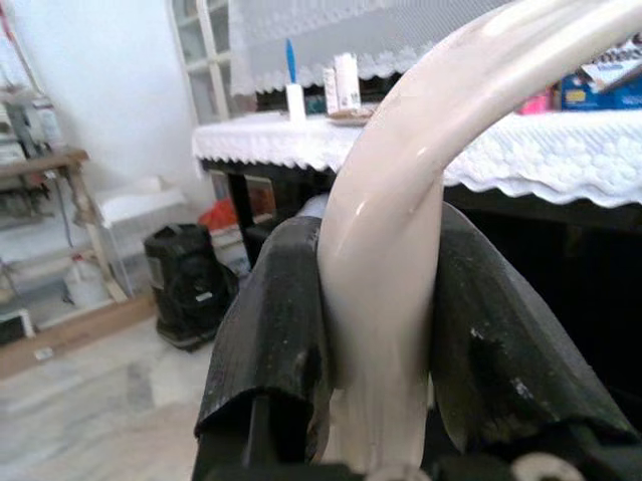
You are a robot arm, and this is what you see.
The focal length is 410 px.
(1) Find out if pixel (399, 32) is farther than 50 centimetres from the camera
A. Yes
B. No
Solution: A
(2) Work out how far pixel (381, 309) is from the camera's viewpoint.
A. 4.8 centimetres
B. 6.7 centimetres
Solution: B
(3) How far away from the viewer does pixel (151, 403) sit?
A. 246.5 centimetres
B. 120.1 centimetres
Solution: B
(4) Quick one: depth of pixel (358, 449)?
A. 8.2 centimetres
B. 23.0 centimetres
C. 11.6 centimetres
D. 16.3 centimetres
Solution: A
